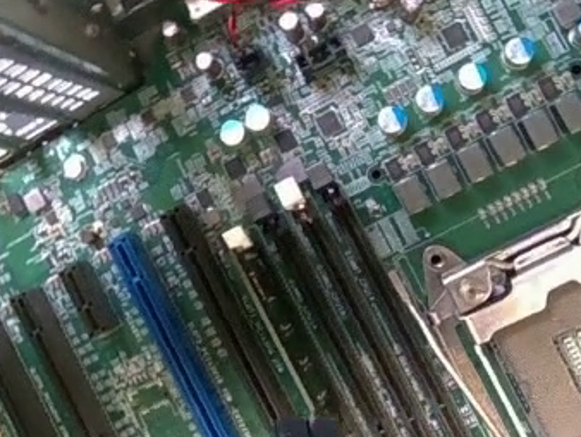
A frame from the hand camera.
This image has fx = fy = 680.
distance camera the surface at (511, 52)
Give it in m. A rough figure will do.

The distance between the lens and the surface at (511, 52) is 0.20 m.

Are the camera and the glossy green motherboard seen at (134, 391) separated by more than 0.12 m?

yep

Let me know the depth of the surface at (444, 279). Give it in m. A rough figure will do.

The photo places the surface at (444, 279) at a depth of 0.21 m.

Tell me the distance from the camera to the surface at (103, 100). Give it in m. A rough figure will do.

The estimated depth of the surface at (103, 100) from the camera is 0.22 m.

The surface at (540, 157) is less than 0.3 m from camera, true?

yep

